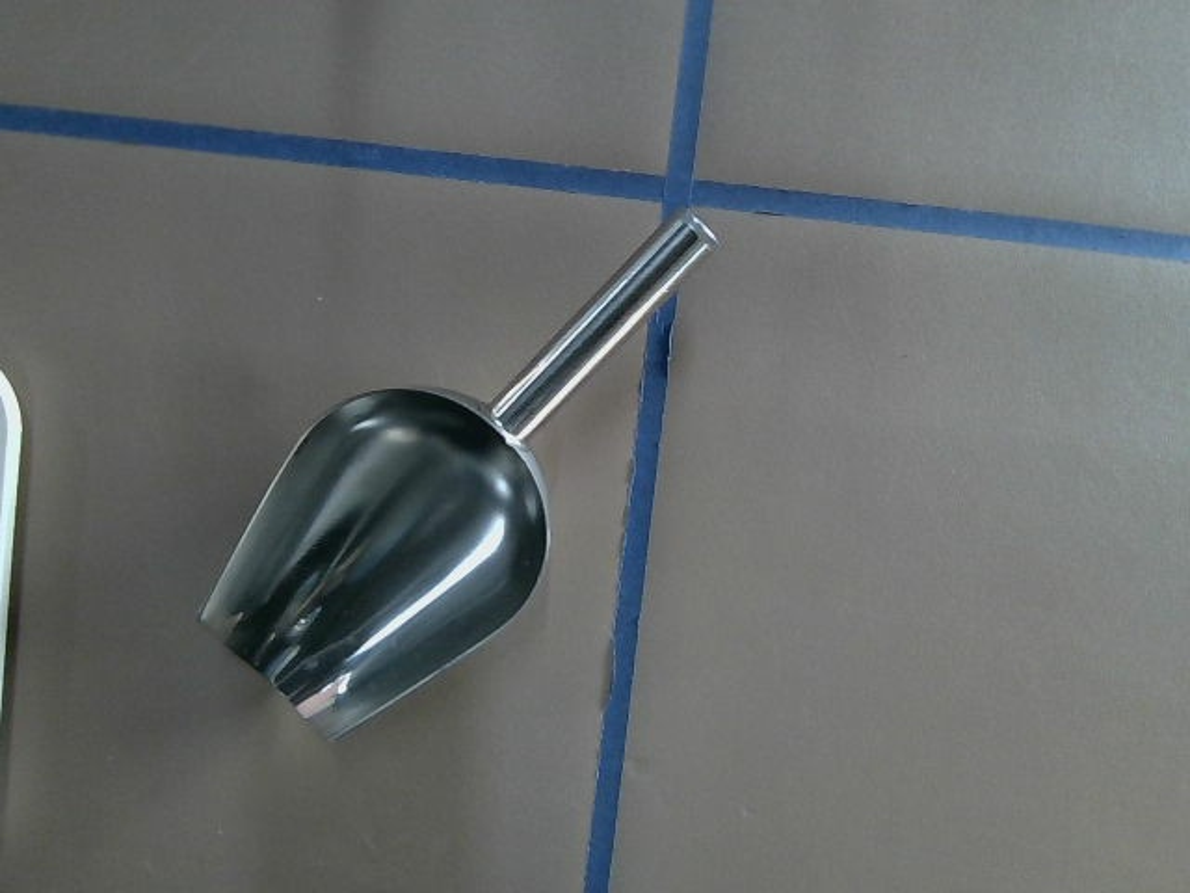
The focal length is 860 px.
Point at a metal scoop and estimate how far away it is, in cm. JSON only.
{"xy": [395, 544], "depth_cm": 31.0}
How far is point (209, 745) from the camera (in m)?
0.35
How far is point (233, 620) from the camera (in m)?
0.32
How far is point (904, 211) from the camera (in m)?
0.34
